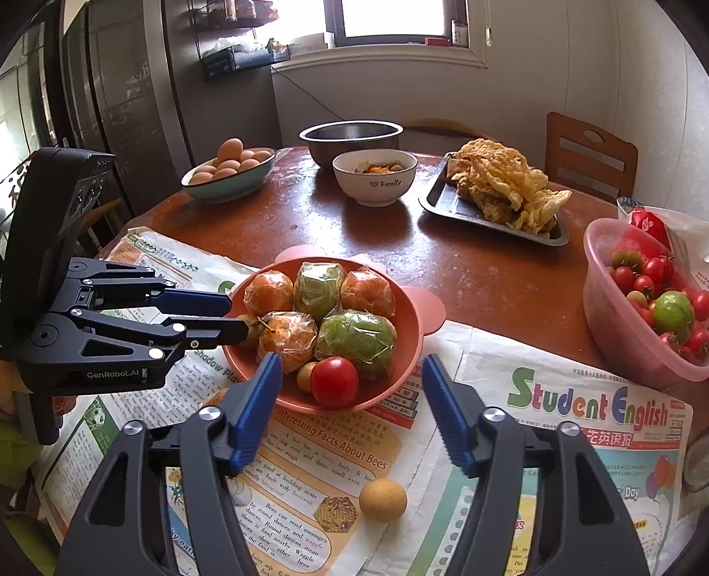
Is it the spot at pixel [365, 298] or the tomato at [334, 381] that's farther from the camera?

the spot at pixel [365, 298]

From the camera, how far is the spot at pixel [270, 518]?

0.118 m

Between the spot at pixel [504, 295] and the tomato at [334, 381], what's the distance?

0.183 m

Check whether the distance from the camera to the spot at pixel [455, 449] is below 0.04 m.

no

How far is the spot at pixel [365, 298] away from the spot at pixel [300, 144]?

1.210 m

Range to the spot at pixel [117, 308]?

0.140 m

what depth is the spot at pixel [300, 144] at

1.162 m

